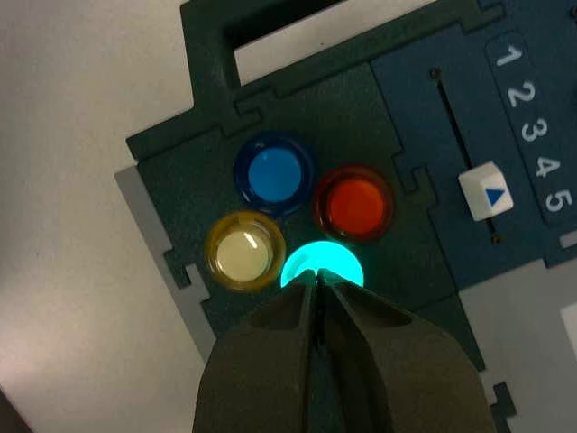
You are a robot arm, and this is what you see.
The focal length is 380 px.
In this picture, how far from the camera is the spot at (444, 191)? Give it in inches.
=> 6
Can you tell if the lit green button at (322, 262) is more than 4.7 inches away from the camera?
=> Yes.
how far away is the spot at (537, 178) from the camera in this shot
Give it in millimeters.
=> 148
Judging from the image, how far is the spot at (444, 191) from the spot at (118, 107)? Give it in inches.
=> 8
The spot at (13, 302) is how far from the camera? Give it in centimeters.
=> 26
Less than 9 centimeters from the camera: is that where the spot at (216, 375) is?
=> Yes.
